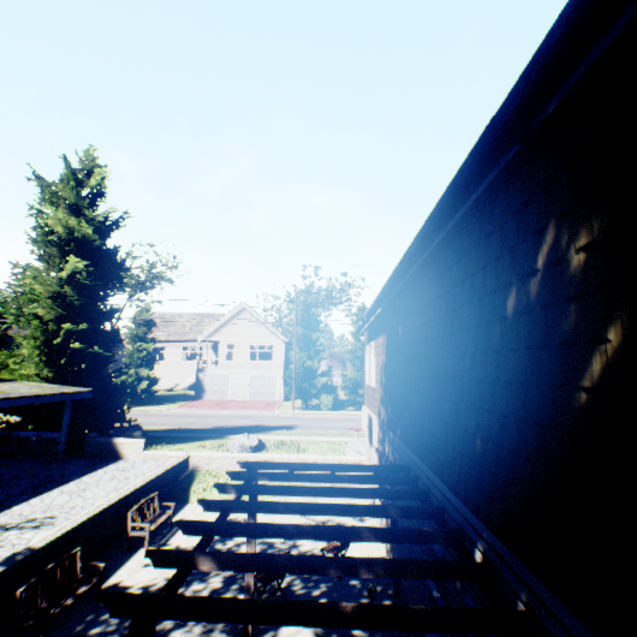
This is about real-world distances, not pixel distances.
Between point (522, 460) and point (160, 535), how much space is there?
12.3m

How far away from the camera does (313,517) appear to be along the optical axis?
13.9 metres

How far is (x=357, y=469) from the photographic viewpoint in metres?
8.00

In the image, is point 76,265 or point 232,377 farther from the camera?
point 232,377

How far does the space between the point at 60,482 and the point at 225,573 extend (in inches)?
305

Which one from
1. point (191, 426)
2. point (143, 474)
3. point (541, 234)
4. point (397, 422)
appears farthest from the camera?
point (191, 426)

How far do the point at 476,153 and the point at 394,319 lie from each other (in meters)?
6.68

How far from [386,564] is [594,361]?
2914mm

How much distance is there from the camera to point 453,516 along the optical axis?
17.0ft

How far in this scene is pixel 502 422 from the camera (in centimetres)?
369

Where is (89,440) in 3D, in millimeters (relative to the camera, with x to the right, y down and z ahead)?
(-10356, 5454, 17605)

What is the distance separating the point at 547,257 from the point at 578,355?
756 mm

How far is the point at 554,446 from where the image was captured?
9.39 feet

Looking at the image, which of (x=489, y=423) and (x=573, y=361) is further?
(x=489, y=423)

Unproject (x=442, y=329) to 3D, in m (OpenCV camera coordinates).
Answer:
(1.77, 0.14, 5.54)

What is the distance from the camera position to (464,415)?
4715 mm

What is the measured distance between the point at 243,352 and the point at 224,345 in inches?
96.8

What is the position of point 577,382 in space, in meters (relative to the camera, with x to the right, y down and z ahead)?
(1.68, 0.41, 2.58)

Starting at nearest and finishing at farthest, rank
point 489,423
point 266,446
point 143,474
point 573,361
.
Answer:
point 573,361, point 489,423, point 143,474, point 266,446

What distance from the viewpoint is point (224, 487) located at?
6482 mm

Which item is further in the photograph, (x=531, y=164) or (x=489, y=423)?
(x=489, y=423)

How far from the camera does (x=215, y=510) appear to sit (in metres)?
5.68

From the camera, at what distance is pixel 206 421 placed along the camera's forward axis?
3005cm
